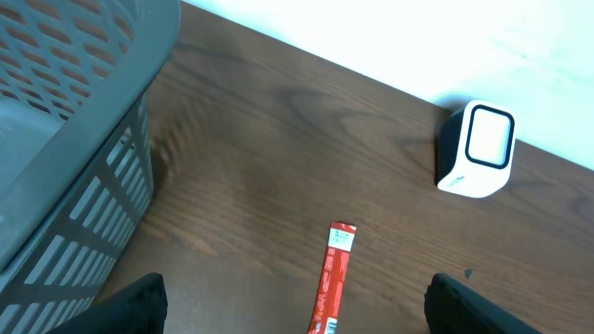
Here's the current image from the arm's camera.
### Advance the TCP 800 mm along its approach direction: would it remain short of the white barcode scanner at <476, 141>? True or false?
false

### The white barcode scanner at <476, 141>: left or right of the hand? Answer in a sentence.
To line up with the white barcode scanner at <476, 141>, the gripper must shift right.

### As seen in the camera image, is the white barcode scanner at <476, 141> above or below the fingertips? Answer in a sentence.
The white barcode scanner at <476, 141> appears above the fingertips in the camera image.

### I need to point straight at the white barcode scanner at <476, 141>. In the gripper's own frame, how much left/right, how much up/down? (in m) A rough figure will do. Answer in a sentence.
It's 0.25 m to the right and 0.08 m down in the gripper's frame.

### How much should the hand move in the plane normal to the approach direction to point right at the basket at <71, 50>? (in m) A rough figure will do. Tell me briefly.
Go 0.17 m to the left and 0.05 m up.

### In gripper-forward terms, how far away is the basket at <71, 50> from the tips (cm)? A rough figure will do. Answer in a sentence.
The basket at <71, 50> lies ahead of the gripper tips, along the gripper axis, by 19 cm.

